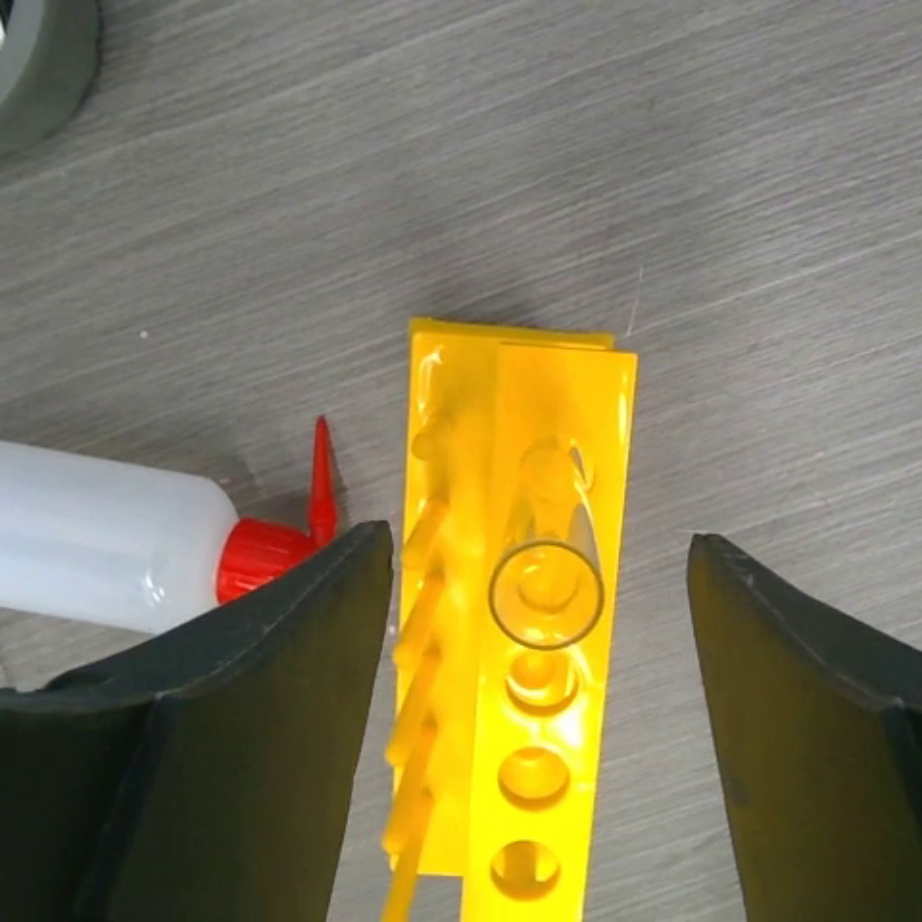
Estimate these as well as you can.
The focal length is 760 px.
[request] Sideways distance, fingertips to the squeeze bottle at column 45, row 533?
[reply] Left 16.7 cm.
[request] Determine if the end effector, advanced 4 cm along its pointing direction, would still be short of the squeeze bottle. Reply YES or NO.
[reply] YES.
[request] What's the depth of the red nozzle at column 264, row 548 in this frame?
[reply] 26.6 cm.
[request] does the tool need to go right to center on the red nozzle at column 264, row 548
Reply YES or NO.
[reply] NO.
